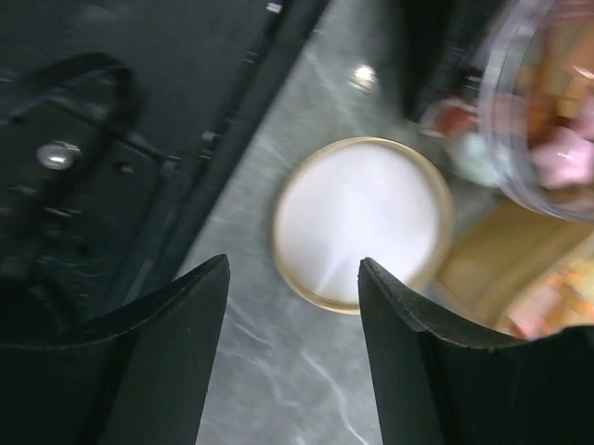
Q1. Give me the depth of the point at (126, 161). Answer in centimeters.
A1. 15.0 centimeters

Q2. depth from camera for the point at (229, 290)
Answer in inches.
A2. 7.1 inches

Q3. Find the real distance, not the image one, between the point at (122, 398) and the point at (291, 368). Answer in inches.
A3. 5.7 inches

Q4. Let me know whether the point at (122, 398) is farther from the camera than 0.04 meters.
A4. Yes

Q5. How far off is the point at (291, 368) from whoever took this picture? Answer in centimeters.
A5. 20.0 centimeters

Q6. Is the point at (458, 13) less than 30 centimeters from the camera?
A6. Yes

